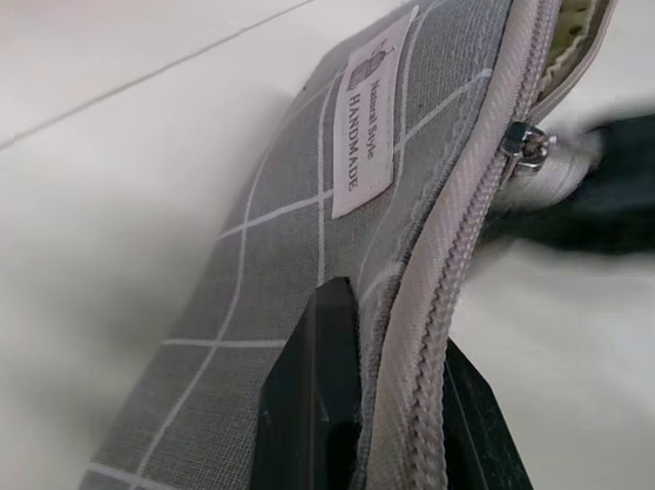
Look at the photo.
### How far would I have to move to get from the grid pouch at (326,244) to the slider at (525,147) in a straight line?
Roughly 5.3 cm.

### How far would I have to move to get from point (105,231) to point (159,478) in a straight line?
Roughly 10.6 cm.

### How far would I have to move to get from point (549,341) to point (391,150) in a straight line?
Roughly 9.8 cm.

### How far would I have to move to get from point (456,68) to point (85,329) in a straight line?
Roughly 13.5 cm.

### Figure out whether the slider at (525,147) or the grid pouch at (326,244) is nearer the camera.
The slider.

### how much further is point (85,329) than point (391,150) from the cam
Roughly 4.2 cm.

